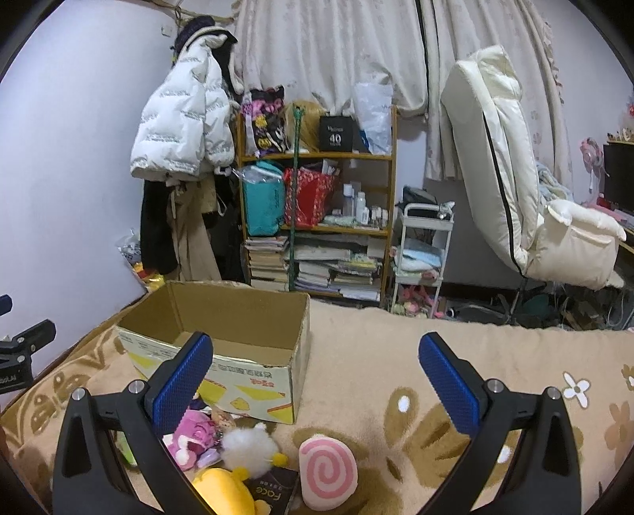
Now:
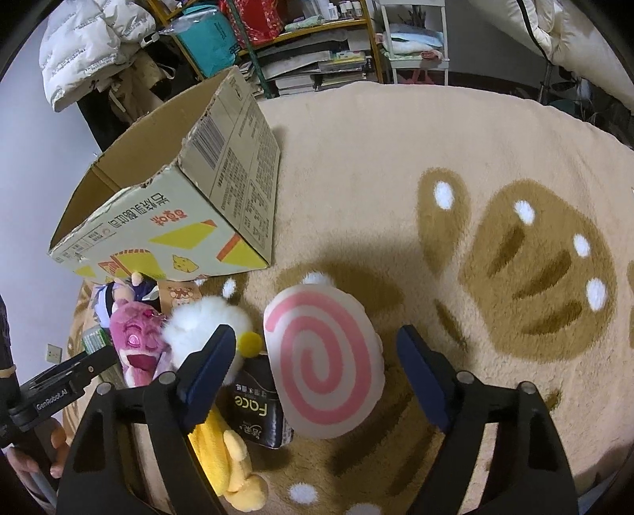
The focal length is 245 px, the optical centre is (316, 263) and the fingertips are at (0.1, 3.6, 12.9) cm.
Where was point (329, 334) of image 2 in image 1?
[335, 460]
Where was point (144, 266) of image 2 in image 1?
[207, 392]
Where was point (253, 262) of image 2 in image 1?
[286, 419]
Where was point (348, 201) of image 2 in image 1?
[347, 398]
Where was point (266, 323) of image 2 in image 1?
[301, 450]
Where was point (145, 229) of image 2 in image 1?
[240, 380]
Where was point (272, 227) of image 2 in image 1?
[299, 403]
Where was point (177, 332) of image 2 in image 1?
[234, 441]
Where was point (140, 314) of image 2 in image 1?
[206, 421]
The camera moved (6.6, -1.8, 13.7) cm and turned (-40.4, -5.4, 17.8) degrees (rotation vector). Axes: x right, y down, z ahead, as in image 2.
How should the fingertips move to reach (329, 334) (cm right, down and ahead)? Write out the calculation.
In image 1: (335, 460)
Lens distortion: too large to triangulate
Depth ≈ 10.8 cm
Right of the camera ≈ 0.6 cm
Down from the camera ≈ 3.3 cm
From the fingertips = (right, down, depth) - fingertips = (0.6, 3.3, 10.8) - (0.1, 3.6, 12.9) = (0.5, -0.3, -2.1) cm
Would closing now pinch that exact spot? yes
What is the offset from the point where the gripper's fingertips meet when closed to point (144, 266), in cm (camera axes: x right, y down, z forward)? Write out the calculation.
In image 1: (207, 392)
Lens distortion: too large to triangulate
Depth ≈ 17.2 cm
Right of the camera ≈ -14.7 cm
Down from the camera ≈ 0.3 cm
From the fingertips = (right, down, depth) - fingertips = (-14.7, 0.3, 17.2) - (0.1, 3.6, 12.9) = (-14.8, -3.3, 4.3) cm
Would closing now pinch that exact spot? no
